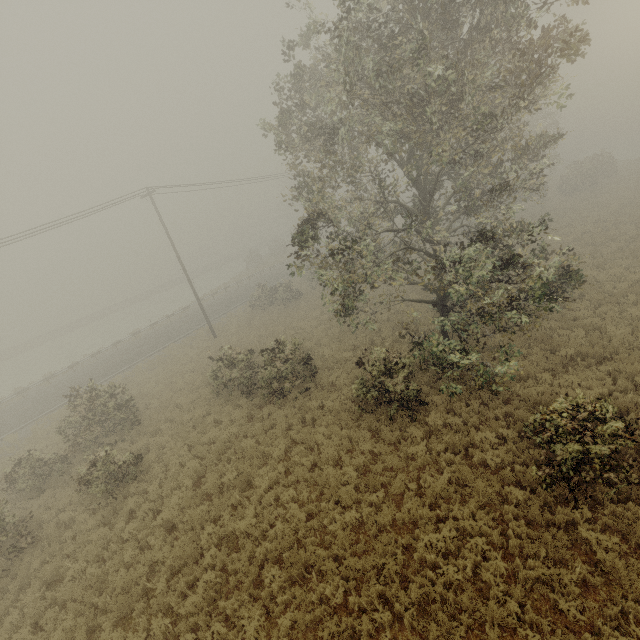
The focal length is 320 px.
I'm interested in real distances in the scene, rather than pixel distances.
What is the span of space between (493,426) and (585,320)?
7478 millimetres

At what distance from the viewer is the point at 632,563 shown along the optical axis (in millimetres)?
6629

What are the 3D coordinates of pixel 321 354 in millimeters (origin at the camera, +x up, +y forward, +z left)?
(-2010, 18641, -87)

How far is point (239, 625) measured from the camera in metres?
7.55

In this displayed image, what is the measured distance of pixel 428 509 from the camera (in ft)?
27.6

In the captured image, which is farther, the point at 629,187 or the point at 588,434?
the point at 629,187

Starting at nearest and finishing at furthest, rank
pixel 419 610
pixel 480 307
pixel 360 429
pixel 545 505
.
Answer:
pixel 419 610, pixel 545 505, pixel 480 307, pixel 360 429

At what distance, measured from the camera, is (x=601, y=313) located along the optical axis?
14.1m

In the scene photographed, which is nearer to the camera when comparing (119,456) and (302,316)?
(119,456)

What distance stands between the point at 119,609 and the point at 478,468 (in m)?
10.8

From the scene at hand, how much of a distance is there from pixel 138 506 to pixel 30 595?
132 inches

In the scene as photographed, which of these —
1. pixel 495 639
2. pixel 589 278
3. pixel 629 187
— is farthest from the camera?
pixel 629 187

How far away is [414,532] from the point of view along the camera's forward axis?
8.53 metres

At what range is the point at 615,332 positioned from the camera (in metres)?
12.6

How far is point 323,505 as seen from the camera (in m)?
9.77

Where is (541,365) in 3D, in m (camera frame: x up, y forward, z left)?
(-1.77, 12.42, -8.60)

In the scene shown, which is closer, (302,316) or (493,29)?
(493,29)

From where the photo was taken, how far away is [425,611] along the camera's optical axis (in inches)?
275

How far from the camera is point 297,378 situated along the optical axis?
50.6ft
